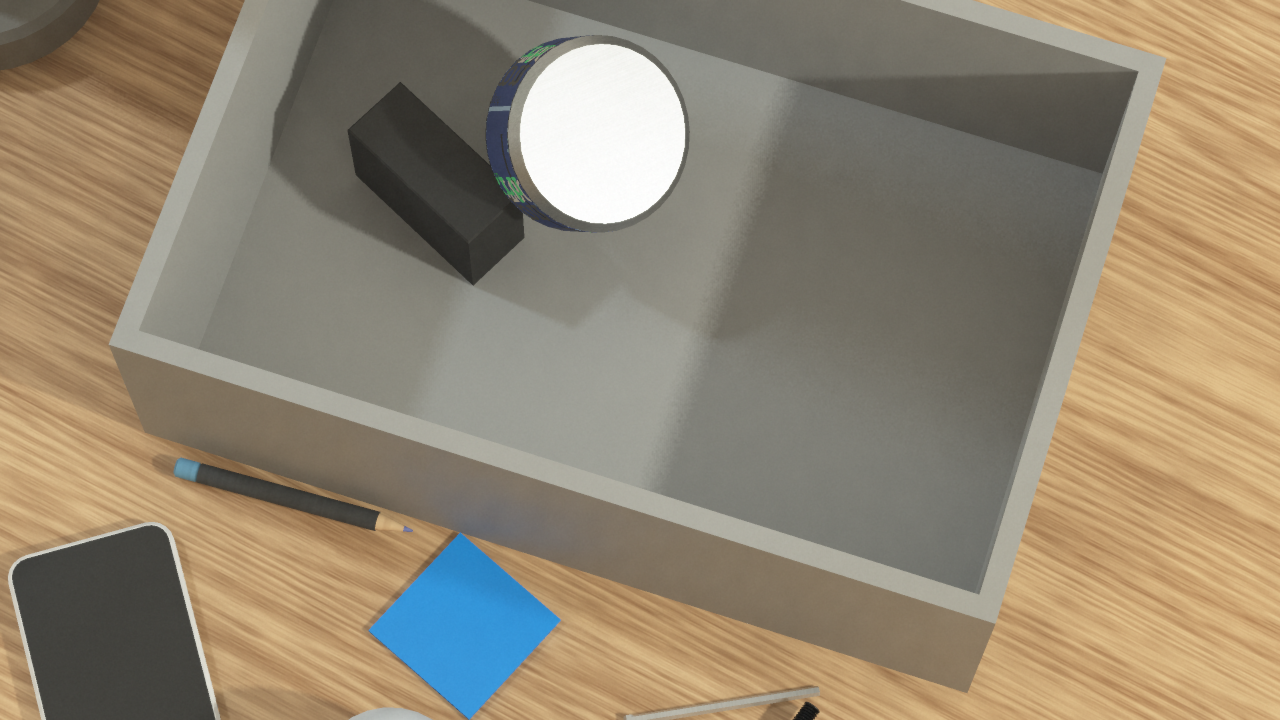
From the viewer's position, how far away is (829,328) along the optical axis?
5.220 ft

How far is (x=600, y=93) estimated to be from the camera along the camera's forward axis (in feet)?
5.009

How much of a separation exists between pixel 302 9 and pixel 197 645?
0.286 m

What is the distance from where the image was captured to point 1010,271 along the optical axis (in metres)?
1.600

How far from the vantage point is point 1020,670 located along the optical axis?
1.544 m

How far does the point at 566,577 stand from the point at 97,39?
0.336 meters

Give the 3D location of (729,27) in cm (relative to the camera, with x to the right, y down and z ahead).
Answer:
(4.0, -14.9, 159.8)

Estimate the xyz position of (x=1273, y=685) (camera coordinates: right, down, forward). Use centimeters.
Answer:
(27.5, 14.1, 154.3)

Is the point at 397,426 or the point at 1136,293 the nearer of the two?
the point at 397,426

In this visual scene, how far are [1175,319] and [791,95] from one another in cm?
20.2

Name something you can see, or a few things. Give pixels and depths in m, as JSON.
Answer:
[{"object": "box", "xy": [435, 183], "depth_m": 1.553}, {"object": "pen", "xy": [285, 496], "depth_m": 1.558}]

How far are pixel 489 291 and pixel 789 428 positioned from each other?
148 mm

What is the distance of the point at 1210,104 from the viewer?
1.630 meters

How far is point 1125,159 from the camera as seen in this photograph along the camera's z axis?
4.895 feet

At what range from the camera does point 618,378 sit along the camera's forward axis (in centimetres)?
158.3

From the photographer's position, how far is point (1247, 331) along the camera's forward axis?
1.595 m

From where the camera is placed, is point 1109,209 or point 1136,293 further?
point 1136,293
